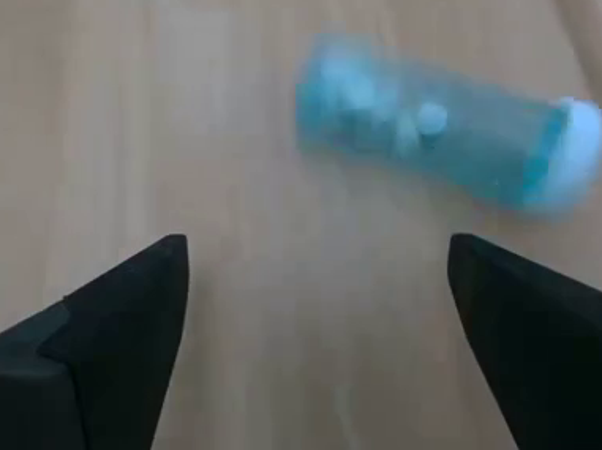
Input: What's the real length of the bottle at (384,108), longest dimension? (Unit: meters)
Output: 0.077 m
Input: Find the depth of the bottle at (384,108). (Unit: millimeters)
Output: 134 mm
